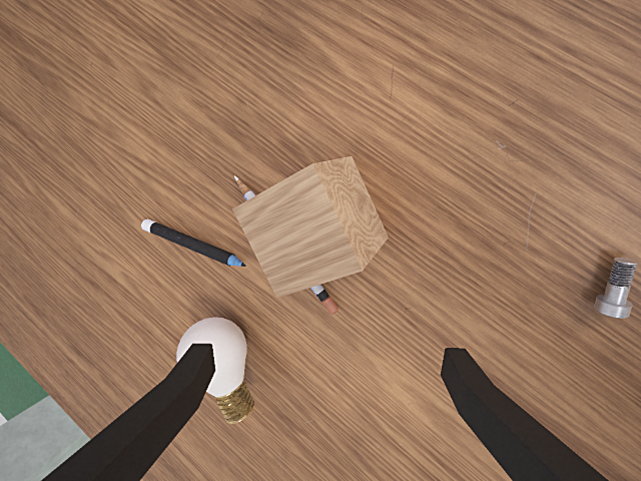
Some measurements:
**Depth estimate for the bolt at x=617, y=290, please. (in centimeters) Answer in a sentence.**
The depth of the bolt at x=617, y=290 is 14.0 centimeters.

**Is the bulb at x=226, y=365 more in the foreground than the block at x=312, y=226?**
nope

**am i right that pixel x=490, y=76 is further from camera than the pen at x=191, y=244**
nope

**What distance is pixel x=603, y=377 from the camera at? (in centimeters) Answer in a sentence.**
In this image, the depth of pixel x=603, y=377 is roughly 16.2 centimeters.

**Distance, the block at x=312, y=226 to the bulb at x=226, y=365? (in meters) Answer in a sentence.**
The estimated distance from the bulb at x=226, y=365 to the block at x=312, y=226 is 0.144 meters.

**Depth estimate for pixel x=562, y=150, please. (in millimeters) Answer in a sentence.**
The distance between the lens and pixel x=562, y=150 is 141 millimeters.

